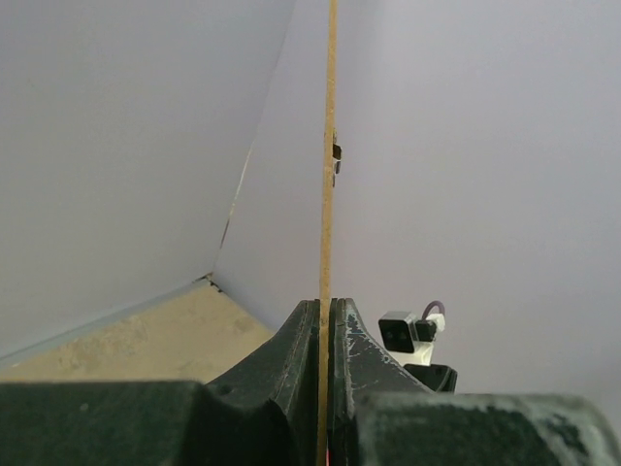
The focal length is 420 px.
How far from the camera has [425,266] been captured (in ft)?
2.493

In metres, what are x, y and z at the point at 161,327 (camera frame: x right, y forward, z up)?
(-0.295, 0.860, -0.189)

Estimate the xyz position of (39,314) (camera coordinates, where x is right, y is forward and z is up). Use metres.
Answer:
(-0.443, 0.724, -0.134)

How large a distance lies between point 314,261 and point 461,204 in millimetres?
337

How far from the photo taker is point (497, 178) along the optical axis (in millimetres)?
661

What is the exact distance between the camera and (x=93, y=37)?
56.2 cm

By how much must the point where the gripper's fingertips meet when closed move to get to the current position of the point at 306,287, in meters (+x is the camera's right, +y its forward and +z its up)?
(-0.014, 0.777, -0.095)

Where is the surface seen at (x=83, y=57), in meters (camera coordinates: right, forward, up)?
(-0.291, 0.567, 0.226)

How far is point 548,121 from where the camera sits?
60.5 cm

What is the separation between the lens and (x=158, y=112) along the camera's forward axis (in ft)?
2.298

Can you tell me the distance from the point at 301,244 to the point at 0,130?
53.4cm

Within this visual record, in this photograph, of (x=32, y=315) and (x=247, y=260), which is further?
(x=247, y=260)

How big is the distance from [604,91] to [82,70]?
0.719 meters

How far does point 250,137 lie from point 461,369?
0.641 meters

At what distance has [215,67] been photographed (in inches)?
29.09

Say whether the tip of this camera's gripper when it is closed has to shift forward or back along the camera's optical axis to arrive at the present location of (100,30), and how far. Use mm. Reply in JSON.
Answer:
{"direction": "forward", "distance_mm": 417}

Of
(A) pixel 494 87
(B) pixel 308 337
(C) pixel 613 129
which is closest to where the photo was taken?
(B) pixel 308 337

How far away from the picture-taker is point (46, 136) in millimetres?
583

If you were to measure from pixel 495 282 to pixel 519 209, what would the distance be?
13.5 cm

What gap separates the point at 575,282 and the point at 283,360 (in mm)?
690

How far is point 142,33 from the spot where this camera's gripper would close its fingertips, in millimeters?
602

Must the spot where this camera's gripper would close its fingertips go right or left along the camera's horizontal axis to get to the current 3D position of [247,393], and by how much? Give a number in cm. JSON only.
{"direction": "left", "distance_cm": 1.7}

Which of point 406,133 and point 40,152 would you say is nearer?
point 40,152

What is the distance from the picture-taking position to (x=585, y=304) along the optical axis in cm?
62.2

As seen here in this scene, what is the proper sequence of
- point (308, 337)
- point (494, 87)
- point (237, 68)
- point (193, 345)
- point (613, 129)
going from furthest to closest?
point (193, 345) → point (237, 68) → point (494, 87) → point (613, 129) → point (308, 337)

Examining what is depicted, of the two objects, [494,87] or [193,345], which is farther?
[193,345]

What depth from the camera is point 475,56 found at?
64.2 cm
